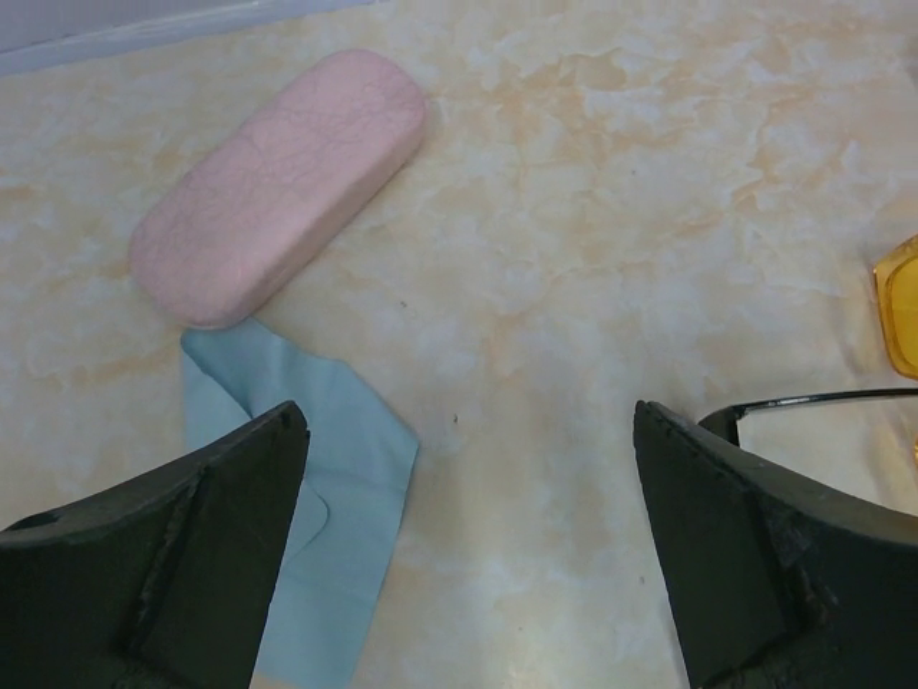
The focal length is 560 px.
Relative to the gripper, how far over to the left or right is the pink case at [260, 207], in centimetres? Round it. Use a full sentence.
The lateral move that lines the hand up with the pink case at [260, 207] is 9 cm left.
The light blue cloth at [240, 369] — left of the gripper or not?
Yes
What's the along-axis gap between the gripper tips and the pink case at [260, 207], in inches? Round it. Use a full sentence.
Along the tool axis, the pink case at [260, 207] sits beyond the tool tip by 5 in.
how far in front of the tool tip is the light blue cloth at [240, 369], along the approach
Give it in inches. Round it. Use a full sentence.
The along-axis distance from the fingertips to the light blue cloth at [240, 369] works out to 3 in.
